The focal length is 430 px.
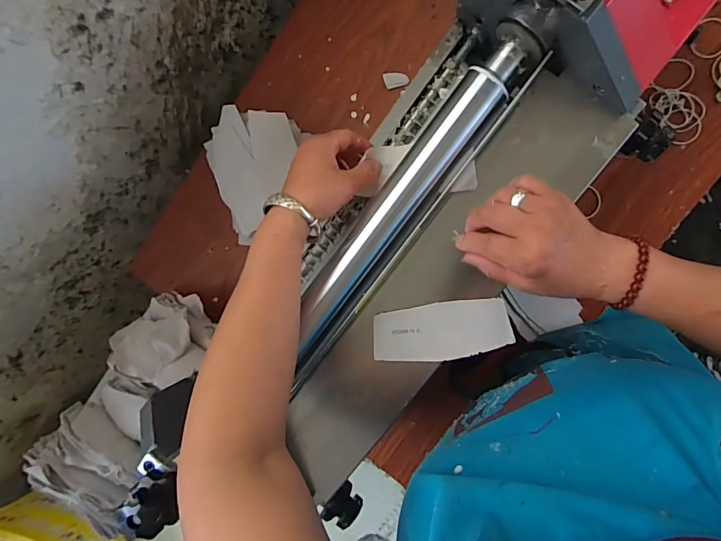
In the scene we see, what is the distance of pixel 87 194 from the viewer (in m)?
0.69

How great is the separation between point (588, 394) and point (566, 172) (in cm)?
21.2

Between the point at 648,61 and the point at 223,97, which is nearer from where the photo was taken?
the point at 648,61

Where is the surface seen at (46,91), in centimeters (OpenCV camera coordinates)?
(-36.0, -20.7, 53.9)

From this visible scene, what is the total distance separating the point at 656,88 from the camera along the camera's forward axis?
0.52 m

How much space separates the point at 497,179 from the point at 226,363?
0.29m

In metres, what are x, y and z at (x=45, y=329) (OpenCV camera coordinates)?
(-0.538, 0.102, 0.806)

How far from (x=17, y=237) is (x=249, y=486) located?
0.55 m

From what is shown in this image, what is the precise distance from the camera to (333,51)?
0.62 metres

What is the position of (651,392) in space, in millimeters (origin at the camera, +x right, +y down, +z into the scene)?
(187, 78, 254)

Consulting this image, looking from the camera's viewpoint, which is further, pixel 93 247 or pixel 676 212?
pixel 93 247

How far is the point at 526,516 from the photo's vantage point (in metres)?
0.22

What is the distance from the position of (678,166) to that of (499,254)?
380 mm

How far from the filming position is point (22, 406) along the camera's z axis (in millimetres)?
895

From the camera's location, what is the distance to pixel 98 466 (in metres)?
0.64

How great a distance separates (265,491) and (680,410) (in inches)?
10.76

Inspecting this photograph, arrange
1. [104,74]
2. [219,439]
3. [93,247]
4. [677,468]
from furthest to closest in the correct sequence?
[93,247] → [104,74] → [219,439] → [677,468]

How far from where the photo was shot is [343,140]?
426 mm

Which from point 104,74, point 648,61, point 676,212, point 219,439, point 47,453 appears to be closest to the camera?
point 219,439

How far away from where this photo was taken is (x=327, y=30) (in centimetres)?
61.6

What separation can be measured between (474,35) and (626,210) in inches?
12.46

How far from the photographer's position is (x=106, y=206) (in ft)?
2.42

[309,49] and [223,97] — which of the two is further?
[223,97]
